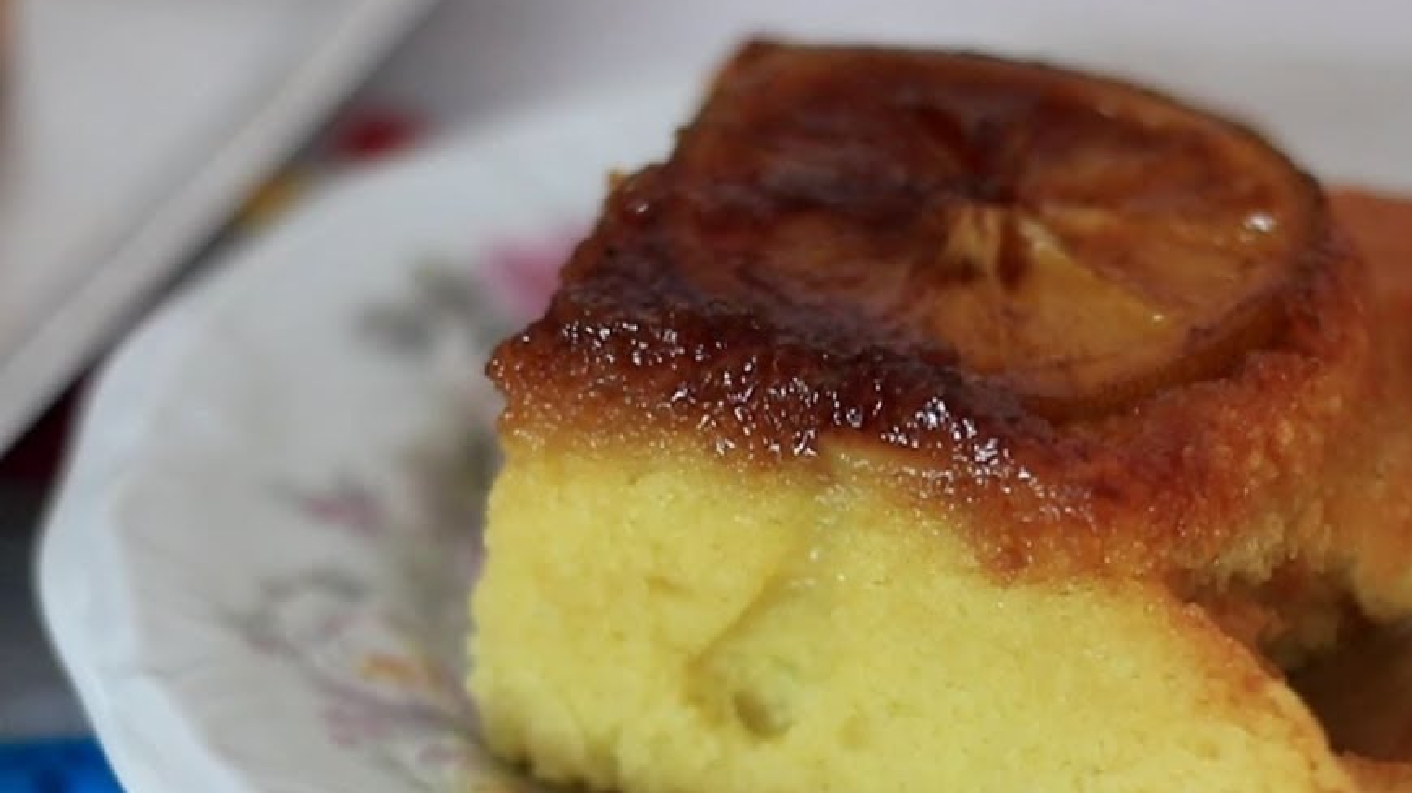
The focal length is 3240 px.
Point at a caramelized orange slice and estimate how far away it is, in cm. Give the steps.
Pixel: (998, 218)
Edge pixels: (680, 161), (1297, 273)
Apparent size = √((1297 − 680)² + (273 − 161)²) = 627 px
Physical size ≈ 5.5 cm
Depth = focal length × physical size / apparent size = 3240 × 5.5 / 627 = 28.4 cm
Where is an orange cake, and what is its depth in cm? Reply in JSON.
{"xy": [985, 516], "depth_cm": 25.8}
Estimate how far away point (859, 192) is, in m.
0.287
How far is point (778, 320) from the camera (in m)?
0.269
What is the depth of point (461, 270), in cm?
33.8
